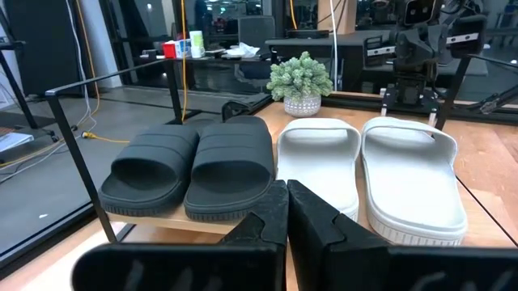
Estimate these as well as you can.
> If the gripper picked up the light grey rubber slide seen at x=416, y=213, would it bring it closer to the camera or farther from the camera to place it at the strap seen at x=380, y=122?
farther
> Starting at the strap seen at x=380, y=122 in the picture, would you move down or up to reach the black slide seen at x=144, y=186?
down
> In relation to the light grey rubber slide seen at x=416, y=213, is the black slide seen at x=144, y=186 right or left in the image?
left
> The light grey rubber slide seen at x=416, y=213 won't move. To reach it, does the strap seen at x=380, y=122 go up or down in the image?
down
